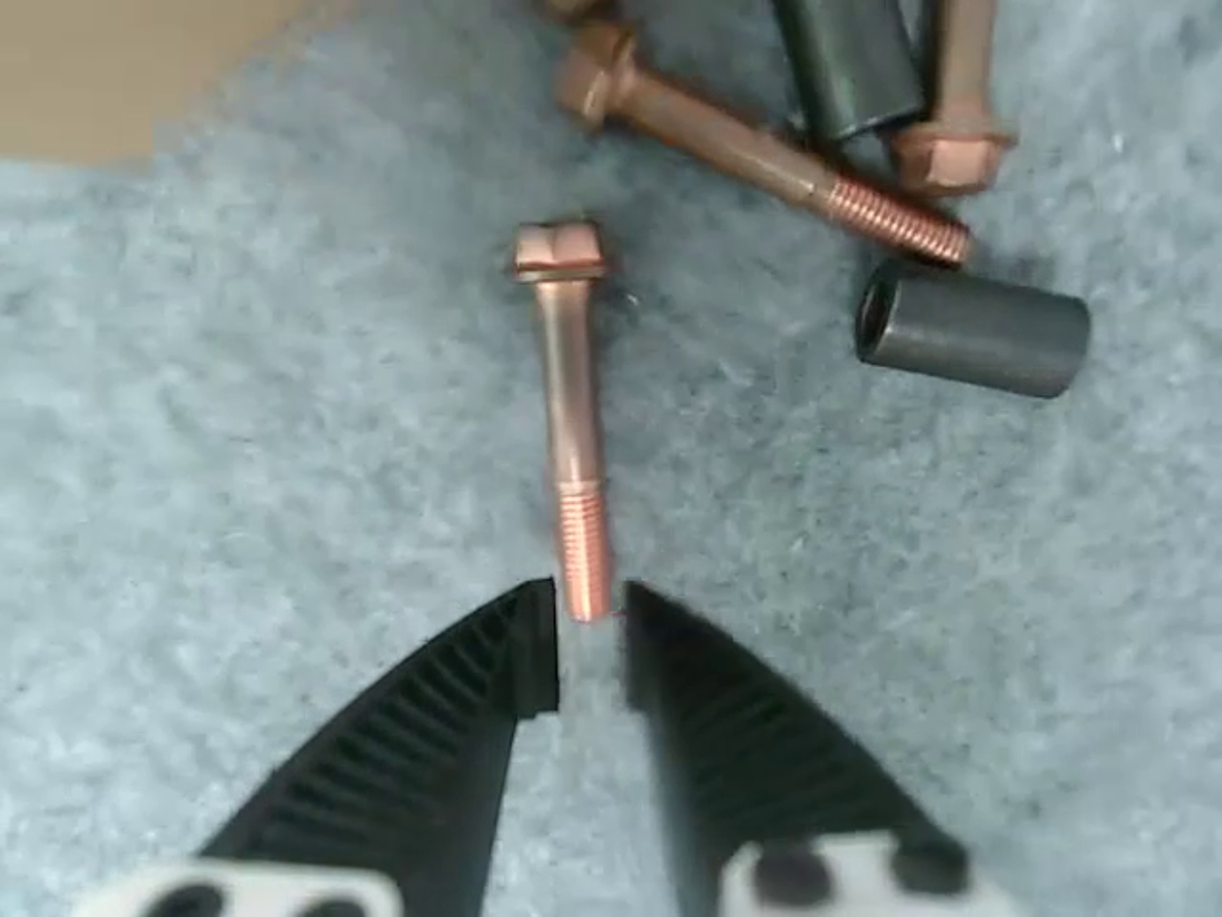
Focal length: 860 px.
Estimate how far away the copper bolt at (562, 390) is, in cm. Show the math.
Physical size ~ 7.5 cm
Opposite edges: (558, 222), (568, 614)
Apparent size = sqrt((568 - 558)**2 + (614 - 222)**2) = 392 px
Distance from the camera = focal length * physical size / apparent size = 860 * 7.5 / 392 = 16.5 cm
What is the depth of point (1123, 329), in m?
0.16
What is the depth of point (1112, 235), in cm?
15.3
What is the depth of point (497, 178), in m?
0.16
